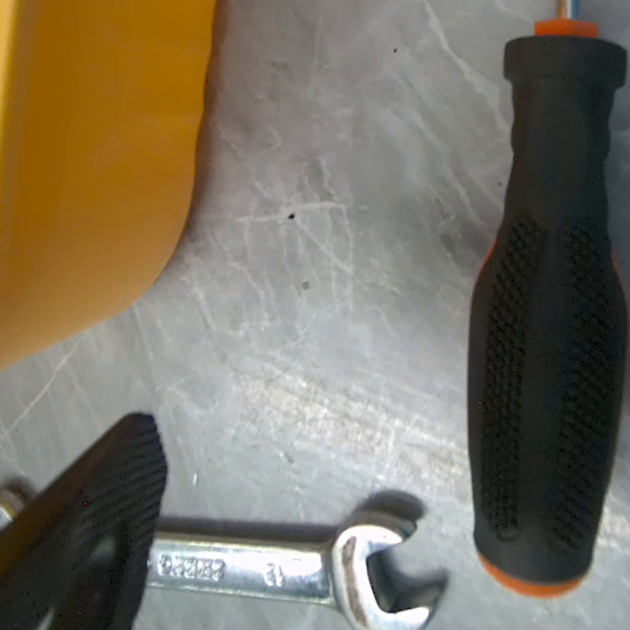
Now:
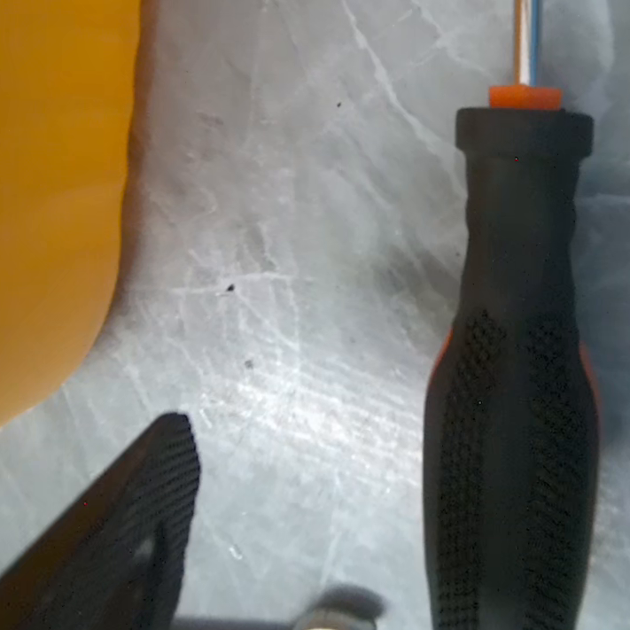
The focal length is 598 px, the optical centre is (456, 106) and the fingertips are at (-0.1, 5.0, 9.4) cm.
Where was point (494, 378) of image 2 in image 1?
[536, 272]
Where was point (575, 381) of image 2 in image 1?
[609, 282]
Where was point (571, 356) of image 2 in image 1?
[605, 259]
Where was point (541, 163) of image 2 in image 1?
[581, 83]
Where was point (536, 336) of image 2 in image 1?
[574, 235]
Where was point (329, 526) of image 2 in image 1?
[375, 434]
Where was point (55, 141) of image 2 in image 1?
[156, 68]
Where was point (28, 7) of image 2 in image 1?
out of view
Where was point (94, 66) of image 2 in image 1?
[186, 8]
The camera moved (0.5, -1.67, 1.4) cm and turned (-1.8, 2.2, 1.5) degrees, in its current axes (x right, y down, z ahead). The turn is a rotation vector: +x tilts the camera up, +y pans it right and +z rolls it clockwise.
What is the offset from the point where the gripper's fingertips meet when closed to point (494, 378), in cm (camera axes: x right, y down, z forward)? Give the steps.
Match in image 1: (536, 272)
Lens distortion: small
With the camera's turn undone = (536, 272) rotated by (1.8, -2.2, -1.5) degrees = (516, 249)
Parallax in y = 249 - 378 = -129 px
Pixels from centre = 249 - 106 = 143 px
Depth = (focal length · move down - pixels from centre · move ahead) / parallax = (598 · (-1.67) - 143 · 1.4) / (-129) = (-998.66 - 200.2) / (-129) = -1198.86 / (-129) = 9.3 cm
Right of the camera ≈ 0.6 cm
Down from the camera ≈ 4.0 cm
From the fingertips = (right, down, depth) - fingertips = (0.6, 4.0, 9.3) - (-0.1, 5.0, 9.4) = (0.7, -1.0, -0.1) cm
If I closed now, would that point be between the fingertips? maybe
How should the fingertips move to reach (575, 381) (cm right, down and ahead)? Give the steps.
Match in image 1: (609, 282)
Lens distortion: small
With the camera's turn undone = (609, 282) rotated by (1.8, -2.2, -1.5) degrees = (588, 257)
Parallax in y = 257 - 381 = -124 px
Pixels from centre = 257 - 106 = 151 px
Depth = (focal length · move down - pixels from centre · move ahead) / parallax = (598 · (-1.67) - 151 · 1.4) / (-124) = (-998.66 - 211.4) / (-124) = -1210.06 / (-124) = 9.8 cm
Right of the camera ≈ 1.9 cm
Down from the camera ≈ 4.2 cm
From the fingertips = (right, down, depth) - fingertips = (1.9, 4.2, 9.8) - (-0.1, 5.0, 9.4) = (2.0, -0.8, 0.4) cm
If I closed now, would that point be between the fingertips? maybe
